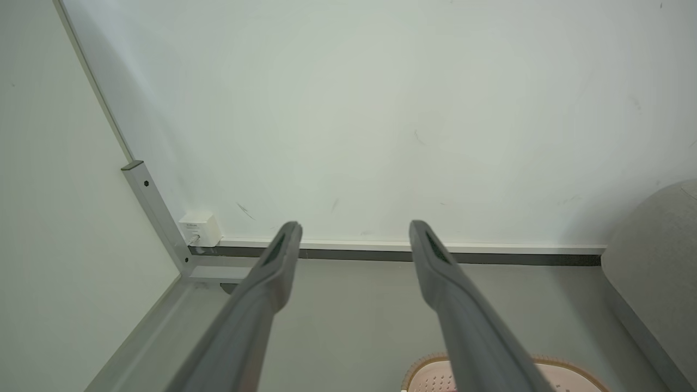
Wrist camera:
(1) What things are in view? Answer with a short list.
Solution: Gripper fingers, white wall, pale panel, metal bracket, small white box, grey rounded object, pink object with holes
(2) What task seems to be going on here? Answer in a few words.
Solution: Unclear; perhaps reaching for something
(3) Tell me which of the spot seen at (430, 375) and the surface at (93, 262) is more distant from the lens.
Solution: The surface at (93, 262) is further away.
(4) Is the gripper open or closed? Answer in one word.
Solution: Open
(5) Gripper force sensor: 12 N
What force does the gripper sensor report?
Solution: The gripper force sensor reports 12 N.
